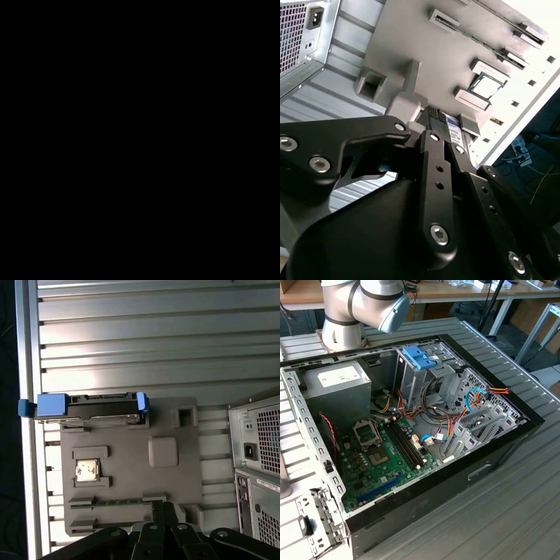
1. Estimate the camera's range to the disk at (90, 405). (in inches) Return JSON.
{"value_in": 8.6}
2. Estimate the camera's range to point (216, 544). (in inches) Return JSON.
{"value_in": 4.0}
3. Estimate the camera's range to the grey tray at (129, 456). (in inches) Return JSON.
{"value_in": 14.3}
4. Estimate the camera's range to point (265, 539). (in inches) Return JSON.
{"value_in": 11.0}
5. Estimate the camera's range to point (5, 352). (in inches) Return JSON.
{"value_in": 47.2}
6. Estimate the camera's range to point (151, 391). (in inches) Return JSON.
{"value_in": 14.7}
